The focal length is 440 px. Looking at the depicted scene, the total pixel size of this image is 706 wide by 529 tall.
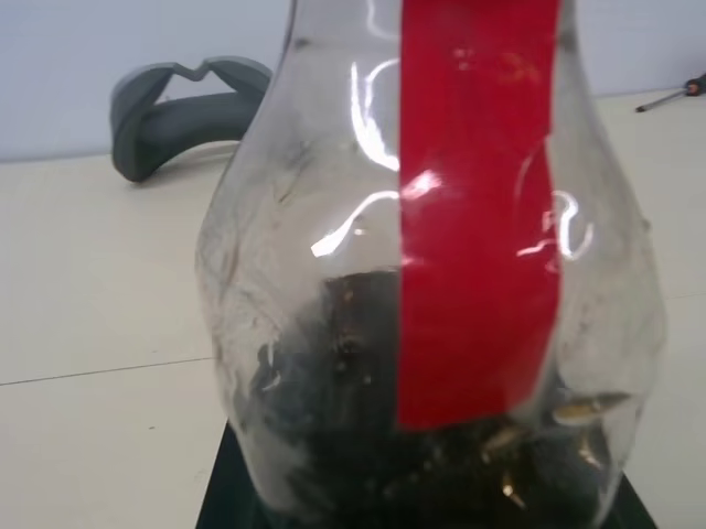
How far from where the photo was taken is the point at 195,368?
0.190 metres

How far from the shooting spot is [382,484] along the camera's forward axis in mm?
86

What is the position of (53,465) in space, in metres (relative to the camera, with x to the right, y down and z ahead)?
(-0.106, 0.071, 0.154)

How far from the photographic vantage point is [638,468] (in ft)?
0.435

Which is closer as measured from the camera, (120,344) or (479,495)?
(479,495)

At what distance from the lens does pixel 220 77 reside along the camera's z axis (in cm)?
38.3

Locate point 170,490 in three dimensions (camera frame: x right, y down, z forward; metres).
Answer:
(-0.059, 0.074, 0.141)

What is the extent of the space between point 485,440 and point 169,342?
16.5cm

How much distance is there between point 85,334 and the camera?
21.8 cm

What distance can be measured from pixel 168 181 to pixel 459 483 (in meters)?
0.380

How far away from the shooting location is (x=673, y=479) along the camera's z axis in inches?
5.07

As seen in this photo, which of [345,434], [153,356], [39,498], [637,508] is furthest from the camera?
[153,356]

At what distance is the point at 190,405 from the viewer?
172 mm

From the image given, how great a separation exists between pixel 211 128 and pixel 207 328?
27.9 centimetres

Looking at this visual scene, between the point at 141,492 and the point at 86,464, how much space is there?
0.027 m

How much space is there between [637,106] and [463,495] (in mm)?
532

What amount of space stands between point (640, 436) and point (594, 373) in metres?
0.024

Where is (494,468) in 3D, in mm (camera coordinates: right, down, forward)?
(28, 39, 84)

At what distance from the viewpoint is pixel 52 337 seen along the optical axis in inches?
8.57

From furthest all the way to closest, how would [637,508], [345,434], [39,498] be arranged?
[39,498], [345,434], [637,508]

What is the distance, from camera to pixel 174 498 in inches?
5.47

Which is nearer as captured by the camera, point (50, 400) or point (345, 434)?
point (345, 434)

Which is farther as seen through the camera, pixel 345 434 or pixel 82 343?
pixel 82 343
